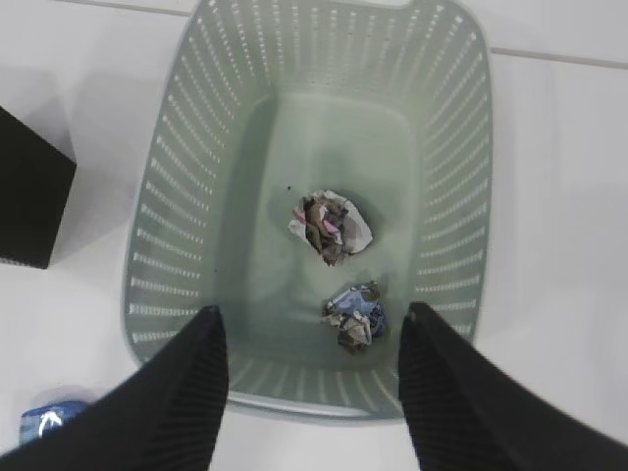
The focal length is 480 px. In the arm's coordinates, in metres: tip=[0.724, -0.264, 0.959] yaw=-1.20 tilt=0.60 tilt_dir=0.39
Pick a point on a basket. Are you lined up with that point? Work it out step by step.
Basket: at (358, 100)
Spot straight below the gripper: (310, 308)
Gap right in the picture ~ 0.033 m
Gap up in the picture ~ 0.136 m
Picture right, in the arm's axes = (cos(yaw), sin(yaw)) = (cos(-1.20), sin(-1.20)) = (0.362, -0.932)
Picture up, in the arm's axes = (-sin(yaw), cos(yaw)) = (0.932, 0.362)
Move = gap right * picture right + gap up * picture up = 0.033 * (0.362, -0.932) + 0.136 * (0.932, 0.362) = (0.139, 0.018) m
Target = tip + move = (0.724, -0.264) + (0.139, 0.018) = (0.863, -0.246) m
Distance to move = sqrt(0.139**2 + 0.018**2) = 0.140 m
Lined up (within 0.02 m)? 0.140 >= 0.02, so no
